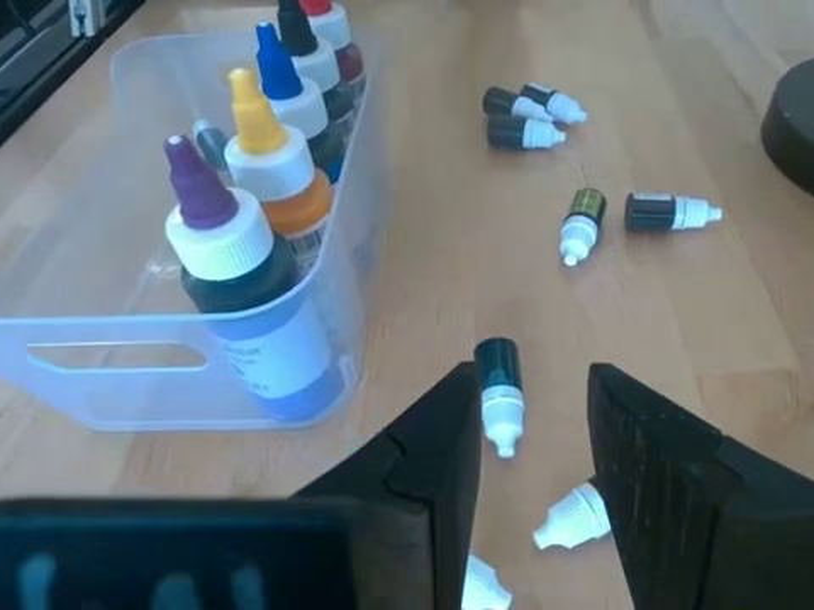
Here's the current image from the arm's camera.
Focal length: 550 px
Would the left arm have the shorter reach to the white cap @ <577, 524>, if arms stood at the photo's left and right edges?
no
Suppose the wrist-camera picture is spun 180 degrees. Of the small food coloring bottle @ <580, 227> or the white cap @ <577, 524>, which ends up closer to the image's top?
the white cap
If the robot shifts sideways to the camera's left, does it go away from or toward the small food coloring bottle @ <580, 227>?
away from
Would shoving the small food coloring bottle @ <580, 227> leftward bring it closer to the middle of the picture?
yes
